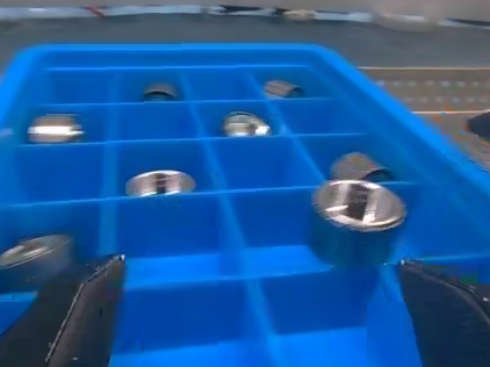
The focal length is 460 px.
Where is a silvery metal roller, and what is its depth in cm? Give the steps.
Location: (359, 215)
Edges: (312, 220), (398, 226)
Span in pixels = √((398 − 312)² + (226 − 220)²) = 86 px
Actual span ≈ 3.2 cm
Depth = focal length × actual span ÷ span in pixels = 460 × 3.2 ÷ 86 = 17.1 cm
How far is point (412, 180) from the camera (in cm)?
23.3
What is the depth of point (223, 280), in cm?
16.4
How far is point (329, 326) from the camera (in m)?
0.185
